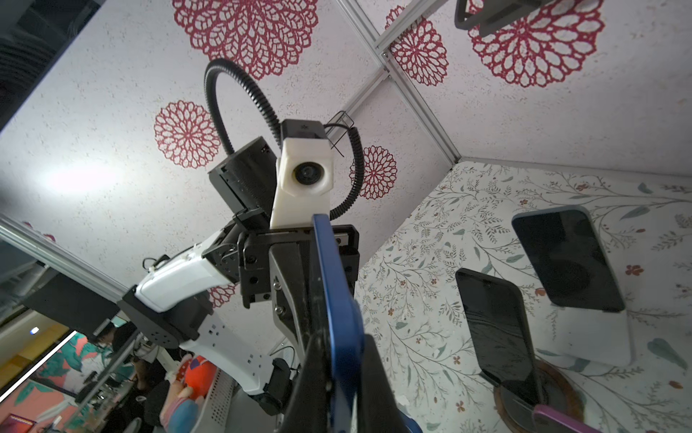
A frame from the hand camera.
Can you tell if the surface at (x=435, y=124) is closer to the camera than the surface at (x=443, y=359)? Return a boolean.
false
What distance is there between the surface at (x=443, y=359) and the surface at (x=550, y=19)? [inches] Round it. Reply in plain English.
The straight-line distance between the surface at (x=443, y=359) and the surface at (x=550, y=19) is 21 inches.
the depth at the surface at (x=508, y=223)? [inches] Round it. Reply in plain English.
The camera sees the surface at (x=508, y=223) at a depth of 20 inches.
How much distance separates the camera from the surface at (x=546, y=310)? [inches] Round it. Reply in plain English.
The surface at (x=546, y=310) lies at roughly 14 inches from the camera.
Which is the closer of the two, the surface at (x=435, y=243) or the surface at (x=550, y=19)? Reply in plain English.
Between the surface at (x=435, y=243) and the surface at (x=550, y=19), the one that comes first in depth is the surface at (x=550, y=19).
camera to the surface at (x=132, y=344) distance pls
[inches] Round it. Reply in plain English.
The distance between the lens and the surface at (x=132, y=344) is 32 inches.
